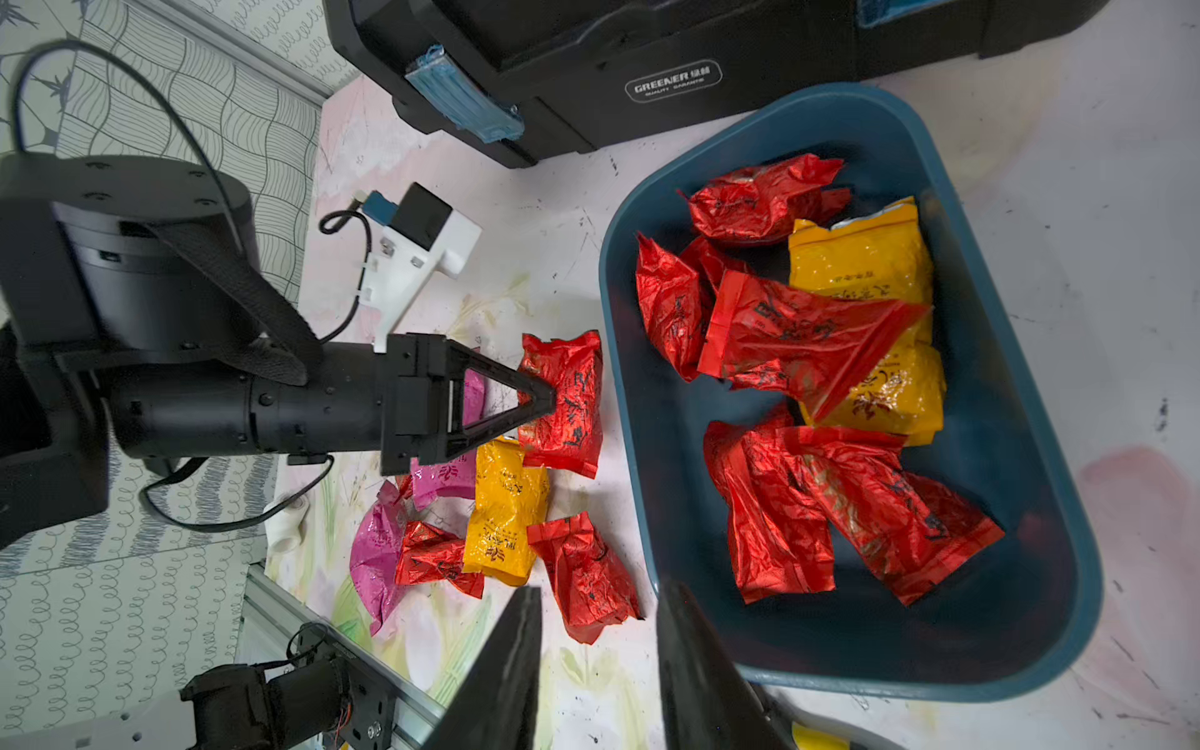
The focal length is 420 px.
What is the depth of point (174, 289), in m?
0.162
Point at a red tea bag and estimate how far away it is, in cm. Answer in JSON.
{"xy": [594, 587], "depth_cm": 28.0}
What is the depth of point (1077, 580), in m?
0.134
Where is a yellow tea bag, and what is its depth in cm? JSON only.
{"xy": [510, 488], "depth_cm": 31.9}
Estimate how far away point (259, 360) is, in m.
0.198
